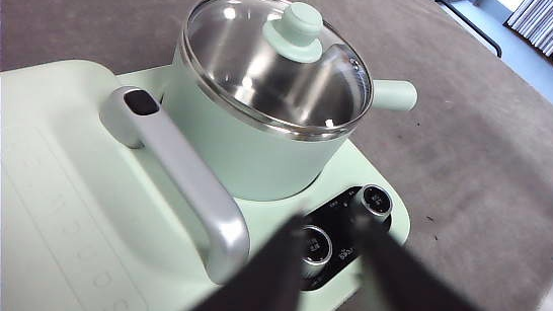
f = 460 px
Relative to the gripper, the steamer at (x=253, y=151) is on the left.
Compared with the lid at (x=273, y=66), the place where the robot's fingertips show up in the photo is lower.
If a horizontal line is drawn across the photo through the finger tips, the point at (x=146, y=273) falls below it.
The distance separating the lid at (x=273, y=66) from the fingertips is 22.6cm.
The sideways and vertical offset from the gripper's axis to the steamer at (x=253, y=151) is 5.6cm to the left and 6.8cm down.
